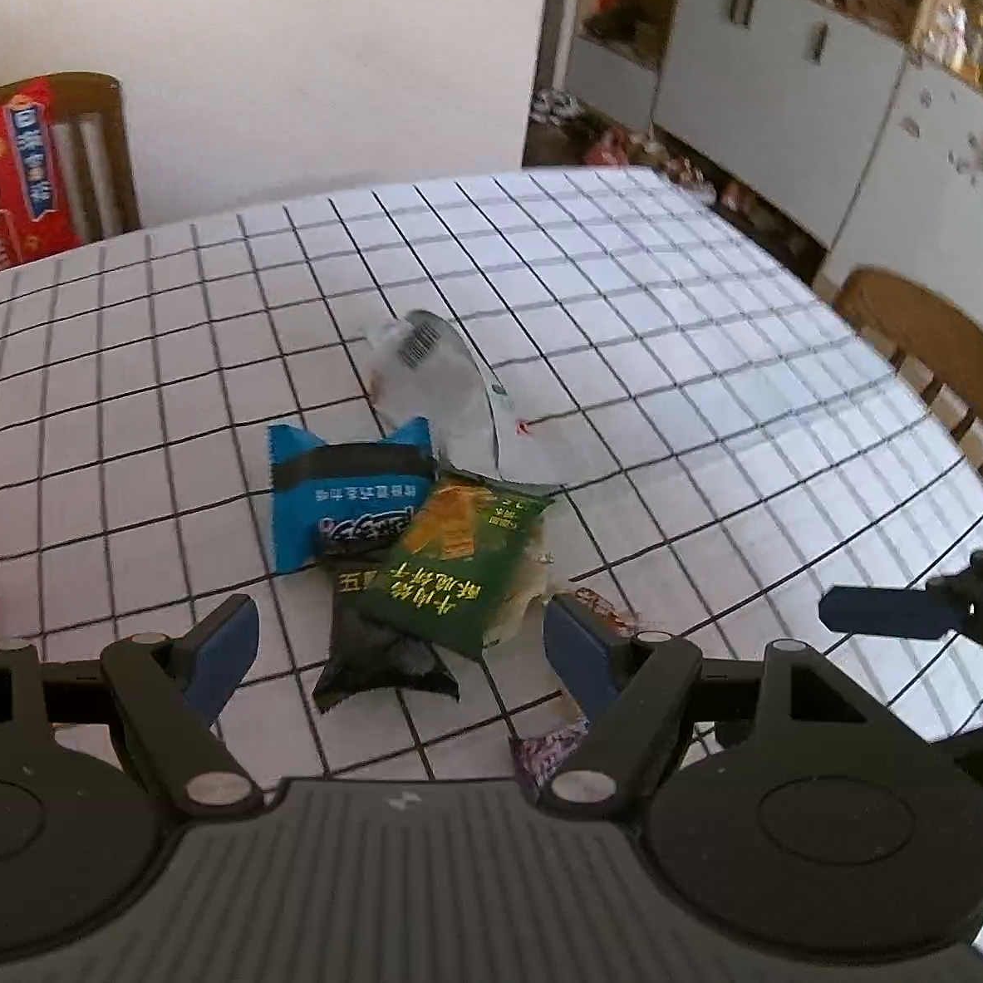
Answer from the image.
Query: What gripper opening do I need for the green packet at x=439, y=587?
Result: 4.6 cm
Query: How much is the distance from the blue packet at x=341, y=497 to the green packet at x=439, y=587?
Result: 6.0 cm
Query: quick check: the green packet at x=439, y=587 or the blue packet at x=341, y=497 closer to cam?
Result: the green packet
